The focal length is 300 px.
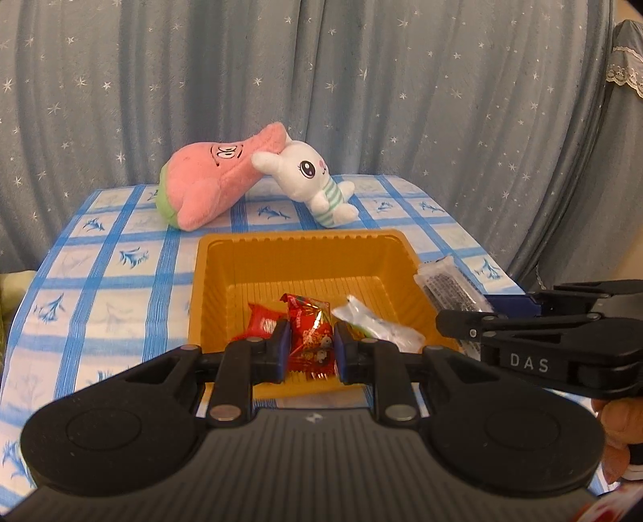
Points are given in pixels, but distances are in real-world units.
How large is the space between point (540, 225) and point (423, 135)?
2.626ft

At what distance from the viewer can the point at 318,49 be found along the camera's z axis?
56.1 cm

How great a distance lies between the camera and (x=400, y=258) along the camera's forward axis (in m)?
0.39

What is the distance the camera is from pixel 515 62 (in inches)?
25.91

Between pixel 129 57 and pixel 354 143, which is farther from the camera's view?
pixel 354 143

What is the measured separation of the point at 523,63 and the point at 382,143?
2.052 ft

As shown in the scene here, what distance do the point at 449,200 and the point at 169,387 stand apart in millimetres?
992

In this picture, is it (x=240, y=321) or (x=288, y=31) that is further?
(x=288, y=31)

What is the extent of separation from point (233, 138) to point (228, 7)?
328 mm

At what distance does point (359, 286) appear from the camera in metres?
0.41

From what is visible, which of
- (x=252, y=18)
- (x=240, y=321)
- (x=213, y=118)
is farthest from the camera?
(x=213, y=118)

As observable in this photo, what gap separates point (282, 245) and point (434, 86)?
0.65m

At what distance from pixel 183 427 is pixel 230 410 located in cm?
1.2

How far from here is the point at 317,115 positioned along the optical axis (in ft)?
2.13

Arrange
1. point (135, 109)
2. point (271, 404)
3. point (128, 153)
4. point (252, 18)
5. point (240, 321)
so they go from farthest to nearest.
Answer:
point (128, 153) > point (135, 109) > point (252, 18) > point (240, 321) > point (271, 404)

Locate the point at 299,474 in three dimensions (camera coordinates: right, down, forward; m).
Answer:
(-0.003, 0.039, 0.043)

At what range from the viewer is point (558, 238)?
102.5 cm

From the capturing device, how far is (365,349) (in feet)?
0.33

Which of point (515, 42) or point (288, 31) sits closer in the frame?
point (288, 31)

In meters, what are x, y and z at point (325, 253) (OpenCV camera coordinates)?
(0.015, -0.001, 0.391)

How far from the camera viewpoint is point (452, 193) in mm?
892

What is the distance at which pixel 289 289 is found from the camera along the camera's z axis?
39.0 centimetres

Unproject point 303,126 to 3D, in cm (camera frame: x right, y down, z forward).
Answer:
(-2.4, -29.6, 65.2)
